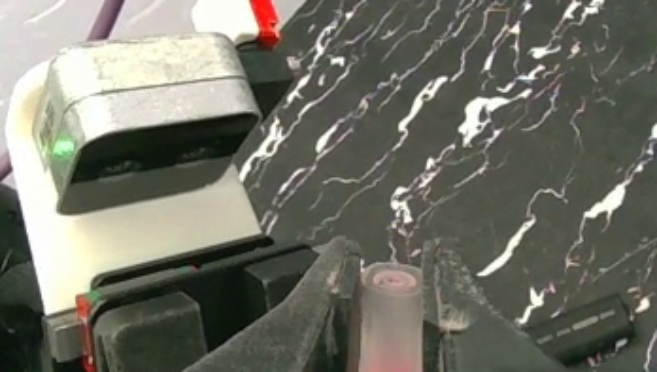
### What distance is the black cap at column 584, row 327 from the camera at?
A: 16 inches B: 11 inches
A

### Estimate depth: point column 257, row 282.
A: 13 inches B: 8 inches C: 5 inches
B

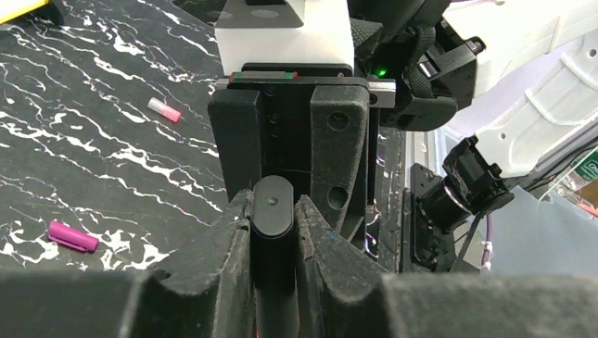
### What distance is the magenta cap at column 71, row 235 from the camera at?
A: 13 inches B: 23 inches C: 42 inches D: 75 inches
A

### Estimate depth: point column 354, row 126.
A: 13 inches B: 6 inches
B

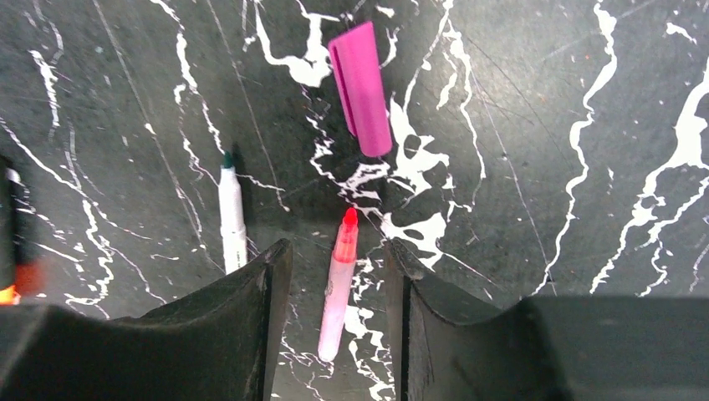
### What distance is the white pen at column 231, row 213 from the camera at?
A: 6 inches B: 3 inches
A

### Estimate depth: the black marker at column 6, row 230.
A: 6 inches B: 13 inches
A

